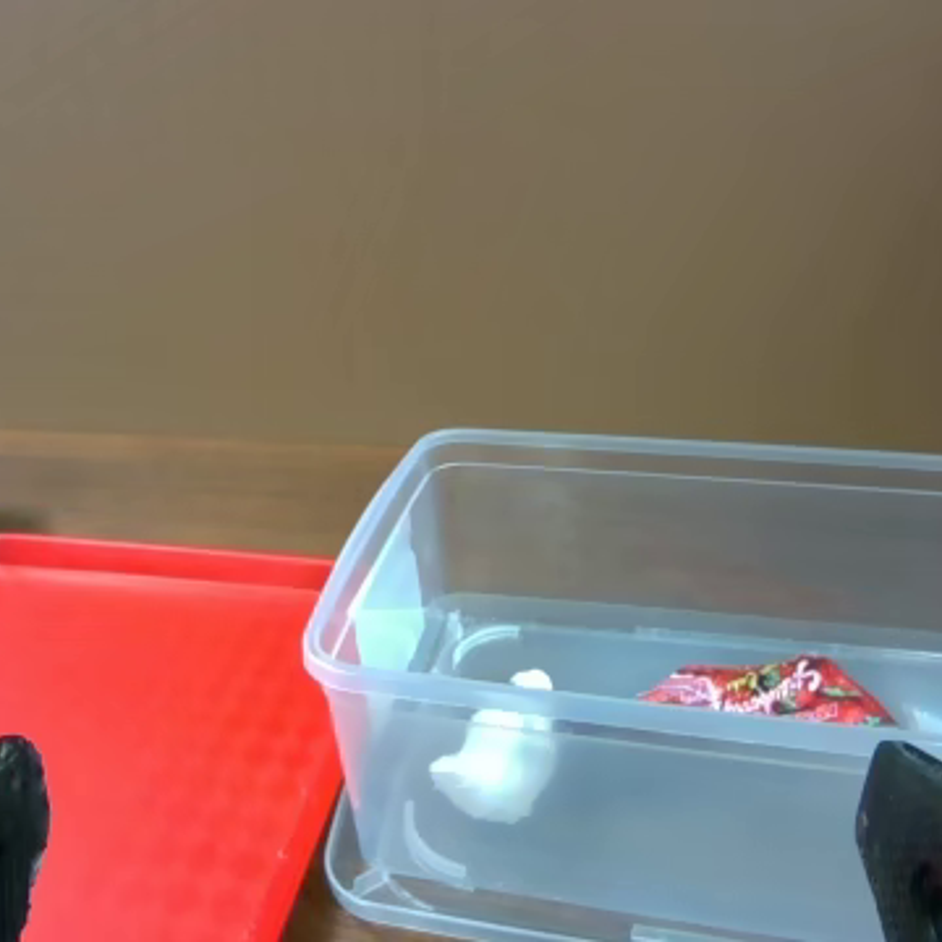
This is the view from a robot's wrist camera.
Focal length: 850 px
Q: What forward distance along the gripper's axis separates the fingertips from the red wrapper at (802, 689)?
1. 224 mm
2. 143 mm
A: 1
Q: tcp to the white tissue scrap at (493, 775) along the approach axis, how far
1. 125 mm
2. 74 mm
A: 1
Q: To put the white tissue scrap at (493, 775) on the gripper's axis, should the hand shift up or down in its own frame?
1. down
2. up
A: 1
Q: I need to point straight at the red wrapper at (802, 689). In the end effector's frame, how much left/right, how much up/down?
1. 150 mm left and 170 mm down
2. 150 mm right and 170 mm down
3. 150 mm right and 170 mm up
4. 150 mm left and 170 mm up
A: 2
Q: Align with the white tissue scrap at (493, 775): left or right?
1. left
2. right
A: 2
